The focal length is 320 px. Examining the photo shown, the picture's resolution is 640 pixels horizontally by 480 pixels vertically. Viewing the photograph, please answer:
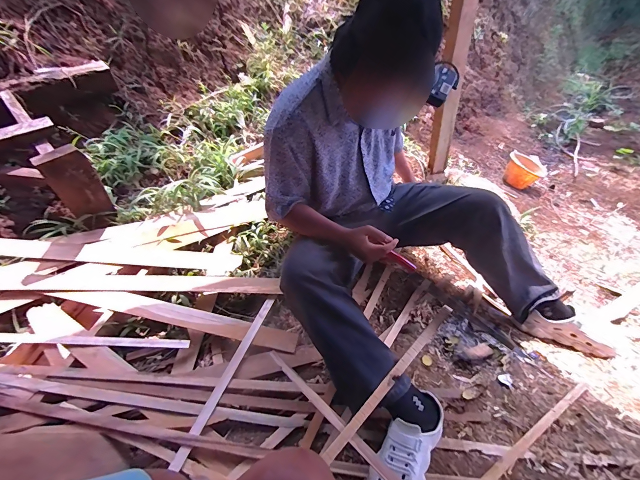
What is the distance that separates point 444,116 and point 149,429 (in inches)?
63.22

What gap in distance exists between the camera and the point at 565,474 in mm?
684

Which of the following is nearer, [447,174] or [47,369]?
[47,369]

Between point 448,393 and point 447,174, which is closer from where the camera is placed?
point 448,393

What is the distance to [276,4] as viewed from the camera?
6.749 feet

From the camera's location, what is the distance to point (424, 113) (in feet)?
8.103

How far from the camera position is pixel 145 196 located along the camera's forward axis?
48.12 inches

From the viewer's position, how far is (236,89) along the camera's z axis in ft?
5.459

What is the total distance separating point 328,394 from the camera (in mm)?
812

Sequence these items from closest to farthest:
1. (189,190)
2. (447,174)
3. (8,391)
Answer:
(8,391) → (189,190) → (447,174)

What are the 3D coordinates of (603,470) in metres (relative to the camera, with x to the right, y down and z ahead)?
(0.617, 0.502, 0.692)

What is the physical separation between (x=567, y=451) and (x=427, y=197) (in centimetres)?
71.1

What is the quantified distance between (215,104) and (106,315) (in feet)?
3.896

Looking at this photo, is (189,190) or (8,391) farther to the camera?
(189,190)

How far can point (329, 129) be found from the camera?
82.4cm

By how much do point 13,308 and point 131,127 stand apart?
97.6 centimetres

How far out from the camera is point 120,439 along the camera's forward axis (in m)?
0.709

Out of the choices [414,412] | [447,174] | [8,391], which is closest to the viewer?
[414,412]

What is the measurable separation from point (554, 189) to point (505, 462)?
7.543 feet

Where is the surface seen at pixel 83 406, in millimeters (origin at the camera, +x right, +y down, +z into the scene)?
(-563, 396, 757)

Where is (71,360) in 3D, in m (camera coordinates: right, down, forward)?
(-0.640, 0.311, 0.820)

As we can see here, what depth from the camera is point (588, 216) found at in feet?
6.913

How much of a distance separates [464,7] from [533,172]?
1574mm
